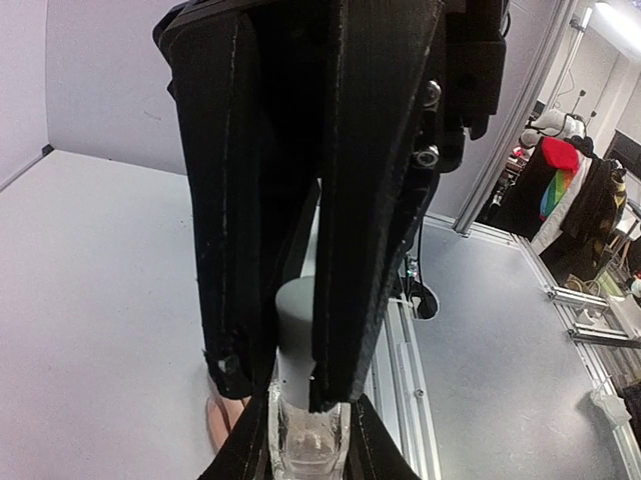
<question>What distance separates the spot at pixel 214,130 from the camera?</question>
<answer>62 mm.</answer>
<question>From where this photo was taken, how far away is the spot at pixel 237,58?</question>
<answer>63 mm.</answer>
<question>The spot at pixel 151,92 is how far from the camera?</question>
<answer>615 mm.</answer>
